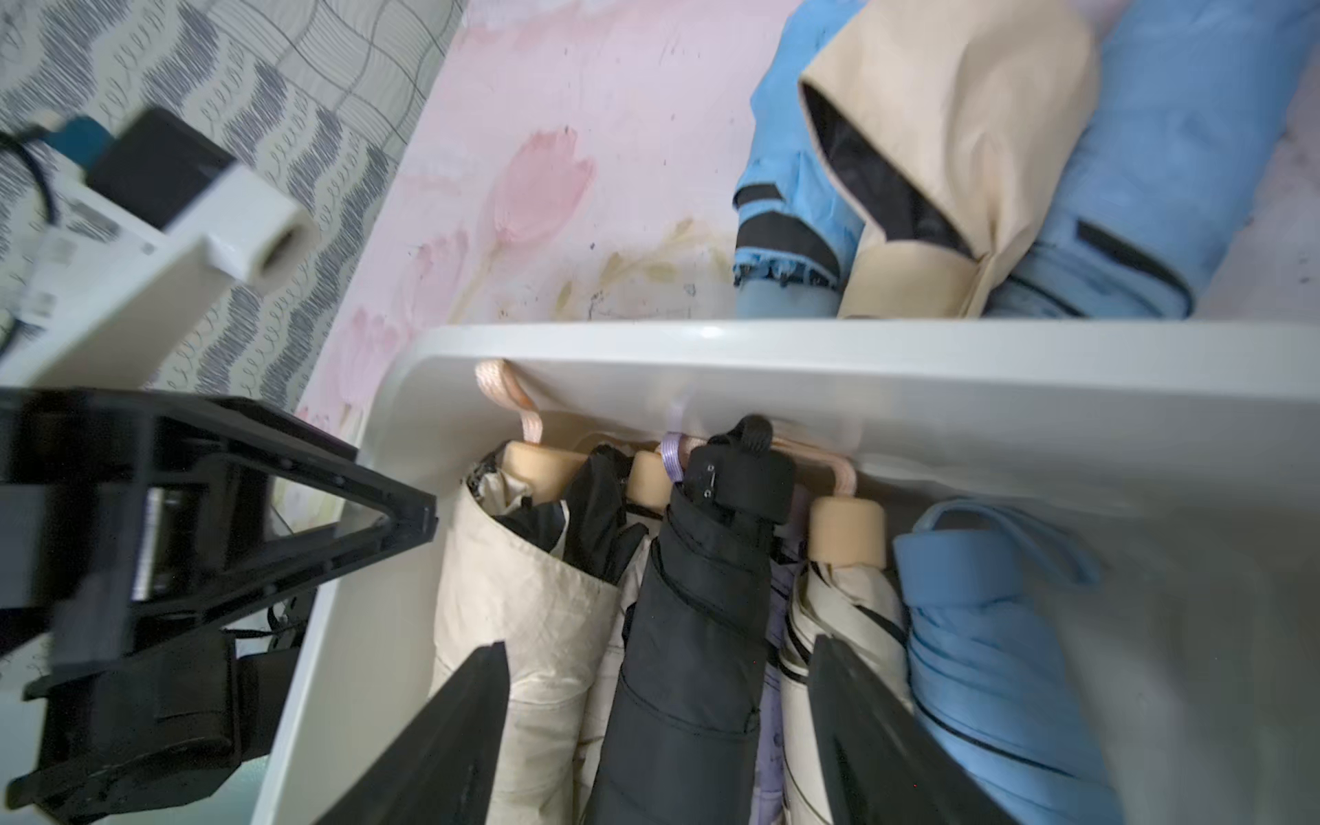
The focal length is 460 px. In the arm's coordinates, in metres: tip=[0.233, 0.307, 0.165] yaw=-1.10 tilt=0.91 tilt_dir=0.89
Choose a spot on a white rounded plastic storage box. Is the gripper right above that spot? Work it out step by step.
White rounded plastic storage box: pixel (1143, 431)
Spot straight below the gripper: (764, 630)
Offset right in the picture ≈ 0.094 m
Offset up in the picture ≈ 0.042 m
Picture right, in the arm's axes = (cos(yaw), sin(yaw)) = (cos(-1.10), sin(-1.10)) = (0.454, -0.891)
Picture up, in the arm's axes = (-sin(yaw), cos(yaw)) = (0.891, 0.454)
Move = offset right · picture right + offset up · picture up = 0.094 · (0.454, -0.891) + 0.042 · (0.891, 0.454) = (0.080, -0.065) m
Target = tip + move = (0.233, 0.307) + (0.080, -0.065) = (0.313, 0.242) m
Length of the move = √(0.080² + (-0.065)²) = 0.103 m
Lined up (within 0.02 m)? 0.103 ≥ 0.02, so no
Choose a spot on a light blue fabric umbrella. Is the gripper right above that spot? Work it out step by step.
Light blue fabric umbrella: pixel (992, 694)
Spot straight below the gripper: (764, 630)
Offset right in the picture ≈ 0.067 m
Offset up in the picture ≈ -0.015 m
Picture right, in the arm's axes = (cos(yaw), sin(yaw)) = (cos(-1.10), sin(-1.10)) = (0.454, -0.891)
Picture up, in the arm's axes = (-sin(yaw), cos(yaw)) = (0.891, 0.454)
Move = offset right · picture right + offset up · picture up = 0.067 · (0.454, -0.891) + (-0.015) · (0.891, 0.454) = (0.017, -0.067) m
Target = tip + move = (0.233, 0.307) + (0.017, -0.067) = (0.250, 0.240) m
Length of the move = √(0.017² + (-0.067)²) = 0.069 m
Lined up (within 0.02 m)? 0.069 ≥ 0.02, so no
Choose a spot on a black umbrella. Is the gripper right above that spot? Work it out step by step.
Black umbrella: pixel (676, 771)
Spot straight below the gripper: (764, 630)
Offset right in the picture ≈ -0.028 m
Offset up in the picture ≈ -0.040 m
Picture right, in the arm's axes = (cos(yaw), sin(yaw)) = (cos(-1.10), sin(-1.10)) = (0.454, -0.891)
Picture up, in the arm's axes = (-sin(yaw), cos(yaw)) = (0.891, 0.454)
Move = offset right · picture right + offset up · picture up = -0.028 · (0.454, -0.891) + (-0.040) · (0.891, 0.454) = (-0.048, 0.007) m
Target = tip + move = (0.233, 0.307) + (-0.048, 0.007) = (0.185, 0.314) m
Length of the move = √((-0.048)² + 0.007²) = 0.049 m
Lined up (within 0.02 m)? 0.049 ≥ 0.02, so no
